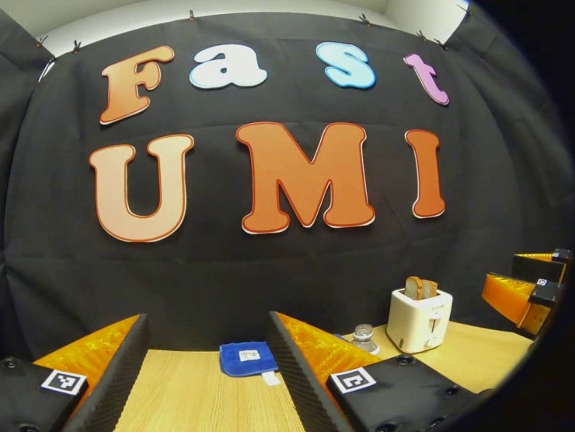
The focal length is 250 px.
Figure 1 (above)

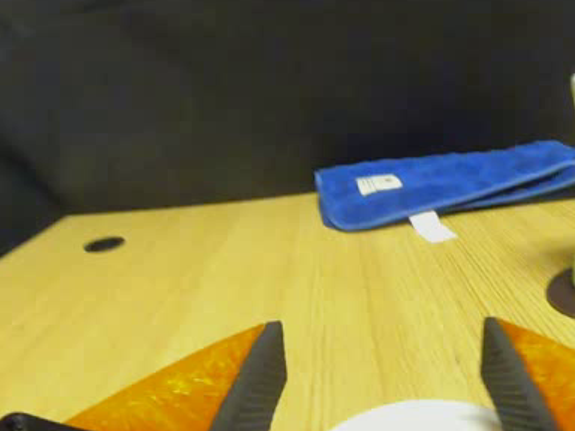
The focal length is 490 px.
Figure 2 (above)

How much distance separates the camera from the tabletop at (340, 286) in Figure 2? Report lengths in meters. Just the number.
0.417

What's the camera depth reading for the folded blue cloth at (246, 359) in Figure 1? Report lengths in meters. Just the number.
0.540

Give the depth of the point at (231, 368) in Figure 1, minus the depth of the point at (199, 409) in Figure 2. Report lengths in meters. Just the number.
0.397

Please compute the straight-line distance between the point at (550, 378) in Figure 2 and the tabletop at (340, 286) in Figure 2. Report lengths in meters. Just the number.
0.313

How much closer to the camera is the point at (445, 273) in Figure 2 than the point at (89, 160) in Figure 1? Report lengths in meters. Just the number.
0.132

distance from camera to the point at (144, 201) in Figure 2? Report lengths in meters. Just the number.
0.712

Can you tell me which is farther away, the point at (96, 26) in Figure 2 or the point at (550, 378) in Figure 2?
point at (96, 26) in Figure 2

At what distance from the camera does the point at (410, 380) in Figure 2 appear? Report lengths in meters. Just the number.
0.272

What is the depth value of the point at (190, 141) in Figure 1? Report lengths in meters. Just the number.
0.599

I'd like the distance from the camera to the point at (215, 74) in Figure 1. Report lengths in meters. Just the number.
0.636

